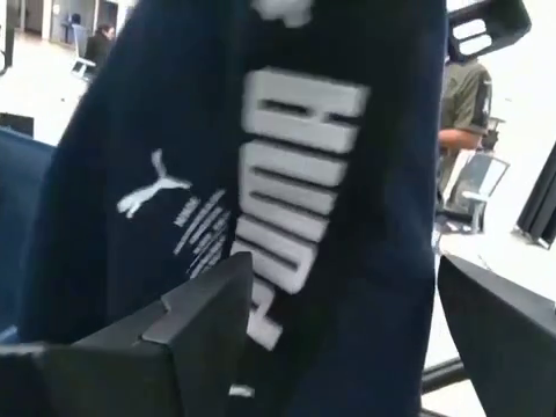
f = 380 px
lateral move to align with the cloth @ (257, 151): left: 27 mm
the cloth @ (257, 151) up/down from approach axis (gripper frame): up: 33 mm
